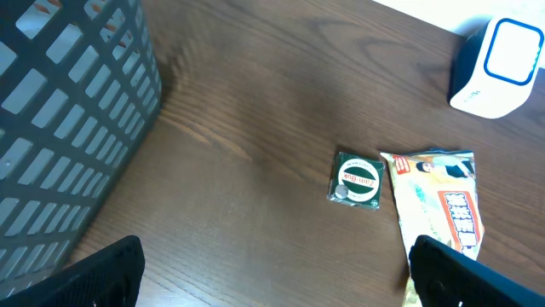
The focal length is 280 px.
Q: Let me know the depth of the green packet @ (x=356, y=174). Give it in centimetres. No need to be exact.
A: 36 centimetres
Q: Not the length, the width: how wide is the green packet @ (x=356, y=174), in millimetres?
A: 64 millimetres
